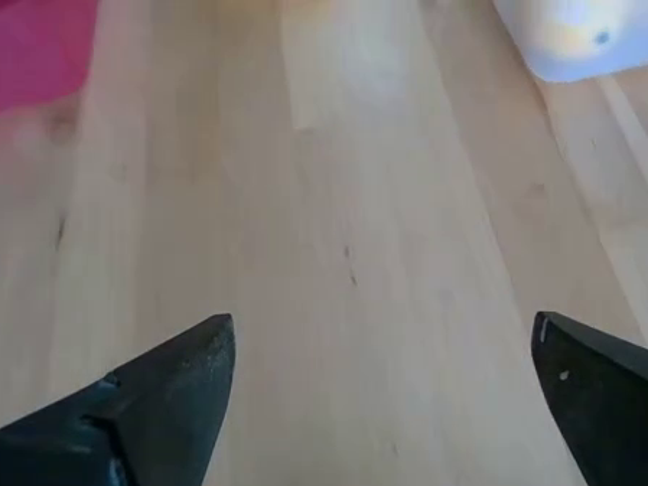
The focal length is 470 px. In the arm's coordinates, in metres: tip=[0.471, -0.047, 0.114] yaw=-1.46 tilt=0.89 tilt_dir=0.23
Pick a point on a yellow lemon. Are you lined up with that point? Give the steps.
Yellow lemon: pixel (575, 26)
Where the gripper would land if lowered straight down: (394, 424)
Offset right in the picture ≈ 0.104 m
Offset up in the picture ≈ 0.183 m
Picture right, in the arm's axes = (cos(yaw), sin(yaw)) = (cos(-1.46), sin(-1.46)) = (0.111, -0.994)
Picture up, in the arm's axes = (-sin(yaw), cos(yaw)) = (0.994, 0.111)
Move = offset right × picture right + offset up × picture up = 0.104 × (0.111, -0.994) + 0.183 × (0.994, 0.111) = (0.193, -0.083) m
New position = tip + move = (0.471, -0.047) + (0.193, -0.083) = (0.664, -0.130) m
Distance to move = √(0.193² + (-0.083)²) = 0.210 m
Lined up (within 0.02 m)? 0.210 ≥ 0.02, so no
